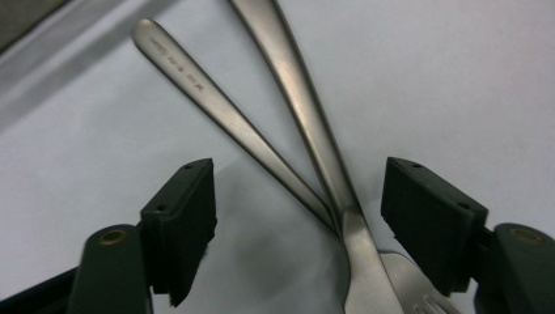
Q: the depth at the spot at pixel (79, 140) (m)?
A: 0.115 meters.
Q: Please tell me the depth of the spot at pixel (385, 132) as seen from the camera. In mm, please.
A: 113 millimeters.
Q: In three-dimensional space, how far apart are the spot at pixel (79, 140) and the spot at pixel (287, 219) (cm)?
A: 9.0 centimeters.
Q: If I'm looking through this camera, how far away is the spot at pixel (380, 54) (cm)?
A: 11.3 centimeters.
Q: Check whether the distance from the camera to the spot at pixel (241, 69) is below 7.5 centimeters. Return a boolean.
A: False
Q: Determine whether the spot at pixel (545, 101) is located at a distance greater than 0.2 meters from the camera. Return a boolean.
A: False
